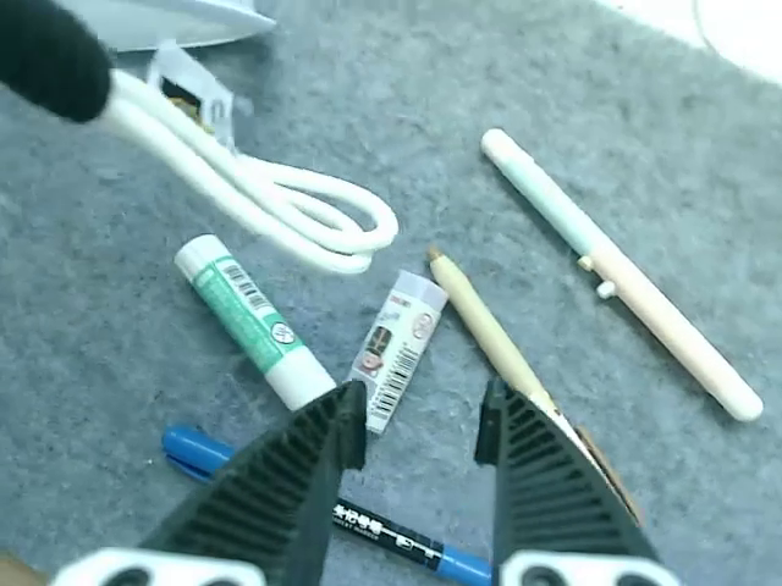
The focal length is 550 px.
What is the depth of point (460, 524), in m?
0.207
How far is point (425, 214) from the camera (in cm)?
22.7
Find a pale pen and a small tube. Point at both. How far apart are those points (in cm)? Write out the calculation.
Pale pen: at (624, 281), depth ≈ 20.6 cm
Small tube: at (398, 348), depth ≈ 20.2 cm
Gap in the image plane ≈ 8.8 cm
Depth gap = 20.6 - 20.2 = 0.4 cm
Total distance = √(gap in the image plane² + depth gap²) = √(8.8² + 0.4²) = 8.8 cm
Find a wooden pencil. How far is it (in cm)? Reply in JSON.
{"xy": [490, 324], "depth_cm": 21.0}
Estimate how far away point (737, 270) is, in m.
0.212
